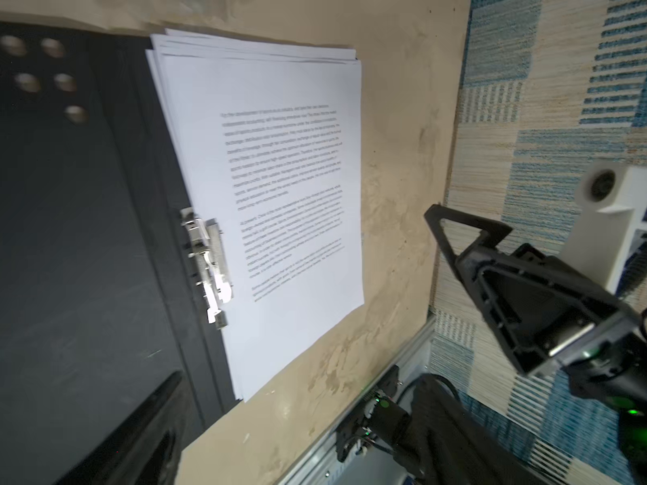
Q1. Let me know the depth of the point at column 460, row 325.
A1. approximately 706 mm

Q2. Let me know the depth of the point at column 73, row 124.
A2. approximately 148 mm

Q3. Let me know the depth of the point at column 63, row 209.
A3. approximately 153 mm

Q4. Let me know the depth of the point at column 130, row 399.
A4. approximately 207 mm

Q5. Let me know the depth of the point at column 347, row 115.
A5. approximately 316 mm

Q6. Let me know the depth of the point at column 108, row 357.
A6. approximately 189 mm

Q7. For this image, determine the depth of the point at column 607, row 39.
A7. approximately 448 mm

